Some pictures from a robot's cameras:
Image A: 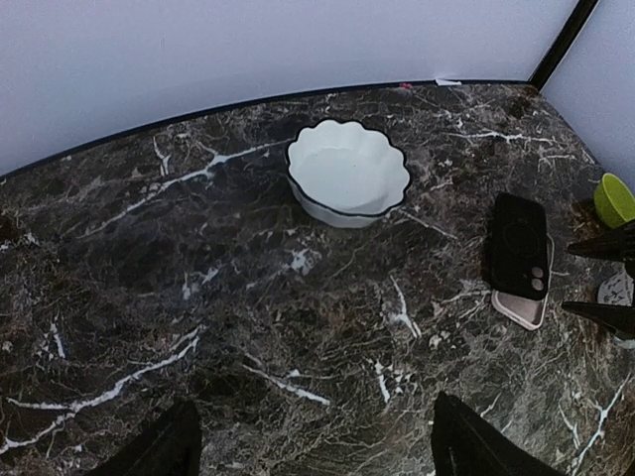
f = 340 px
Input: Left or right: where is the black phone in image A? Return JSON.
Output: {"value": "right"}
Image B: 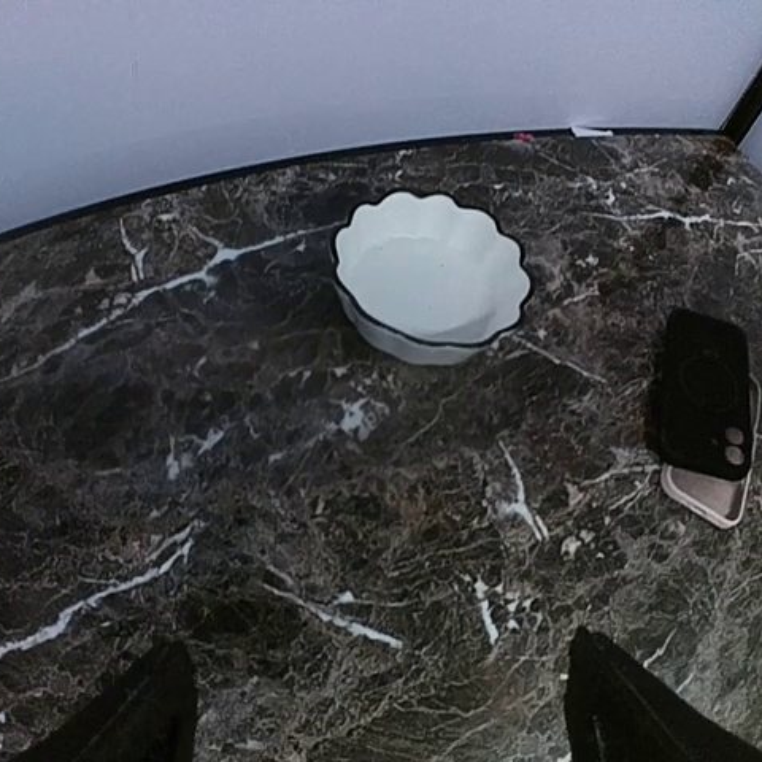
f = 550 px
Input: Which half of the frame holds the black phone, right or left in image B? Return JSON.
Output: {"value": "right"}
